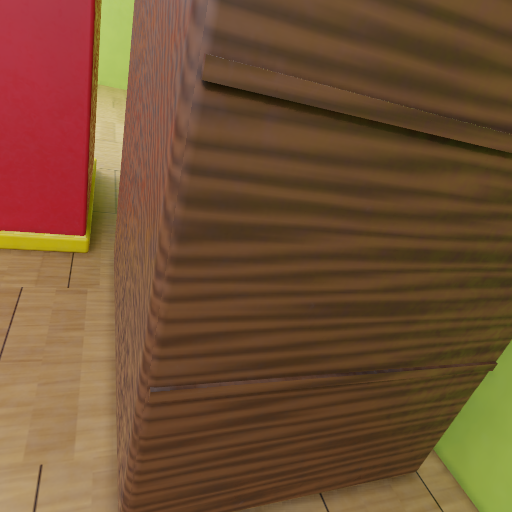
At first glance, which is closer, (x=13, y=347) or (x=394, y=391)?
(x=394, y=391)

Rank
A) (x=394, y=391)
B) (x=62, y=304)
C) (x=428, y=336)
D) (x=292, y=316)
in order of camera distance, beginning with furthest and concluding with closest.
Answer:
(x=62, y=304) > (x=394, y=391) > (x=428, y=336) > (x=292, y=316)

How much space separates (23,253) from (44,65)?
93.3 cm

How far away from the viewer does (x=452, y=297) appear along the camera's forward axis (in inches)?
35.69

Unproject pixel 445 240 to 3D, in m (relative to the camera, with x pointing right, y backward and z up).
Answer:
(0.394, -0.795, 0.032)

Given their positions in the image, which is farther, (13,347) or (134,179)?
(13,347)

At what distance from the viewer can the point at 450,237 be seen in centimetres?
79.5

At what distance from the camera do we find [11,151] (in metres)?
1.787

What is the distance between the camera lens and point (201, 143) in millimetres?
535

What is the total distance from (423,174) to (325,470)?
3.076 feet

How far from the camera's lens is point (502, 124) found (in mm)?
683

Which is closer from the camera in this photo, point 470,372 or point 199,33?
point 199,33

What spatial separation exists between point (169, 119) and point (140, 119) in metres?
0.522

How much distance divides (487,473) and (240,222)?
1.357 m

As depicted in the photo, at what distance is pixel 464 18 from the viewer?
55.9cm

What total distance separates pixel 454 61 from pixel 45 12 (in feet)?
5.501

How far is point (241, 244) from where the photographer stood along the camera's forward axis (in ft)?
2.112

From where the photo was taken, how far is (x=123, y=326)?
120.9 cm

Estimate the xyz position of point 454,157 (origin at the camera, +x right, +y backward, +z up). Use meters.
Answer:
(0.357, -0.688, 0.177)

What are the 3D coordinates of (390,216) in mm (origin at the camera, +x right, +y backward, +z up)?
(251, -714, 74)

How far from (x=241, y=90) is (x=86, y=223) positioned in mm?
1843

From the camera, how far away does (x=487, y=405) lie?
4.396 ft

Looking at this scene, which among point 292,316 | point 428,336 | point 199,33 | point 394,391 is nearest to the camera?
point 199,33
